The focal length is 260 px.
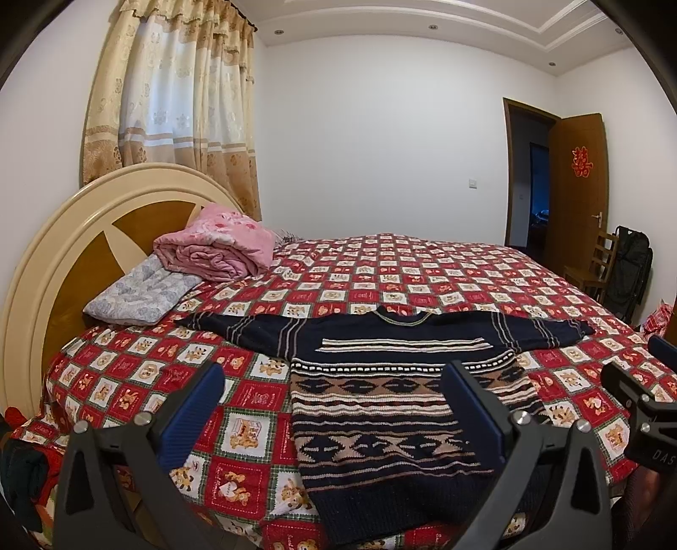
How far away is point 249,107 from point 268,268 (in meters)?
1.517

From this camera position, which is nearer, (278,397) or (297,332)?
(278,397)

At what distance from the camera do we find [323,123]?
206.4 cm

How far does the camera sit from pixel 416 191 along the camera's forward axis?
7.368 feet

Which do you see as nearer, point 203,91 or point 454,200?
point 203,91

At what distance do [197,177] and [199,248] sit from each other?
0.575 m

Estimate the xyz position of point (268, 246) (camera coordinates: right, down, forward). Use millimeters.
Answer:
(-313, -213, 1252)

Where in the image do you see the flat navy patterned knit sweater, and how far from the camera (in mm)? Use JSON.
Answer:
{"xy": [381, 401], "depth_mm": 397}

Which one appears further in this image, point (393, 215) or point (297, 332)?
point (393, 215)

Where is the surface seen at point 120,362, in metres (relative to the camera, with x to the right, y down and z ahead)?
(-0.534, 0.187, 0.476)

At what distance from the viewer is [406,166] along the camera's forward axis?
2174mm

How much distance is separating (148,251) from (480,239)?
9.093 ft

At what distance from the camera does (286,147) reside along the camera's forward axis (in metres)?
2.148

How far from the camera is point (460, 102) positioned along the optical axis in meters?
1.854

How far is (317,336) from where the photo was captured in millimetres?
604

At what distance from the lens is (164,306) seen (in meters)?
0.710

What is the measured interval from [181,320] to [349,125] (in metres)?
2.218

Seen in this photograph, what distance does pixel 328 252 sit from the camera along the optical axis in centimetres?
136.9
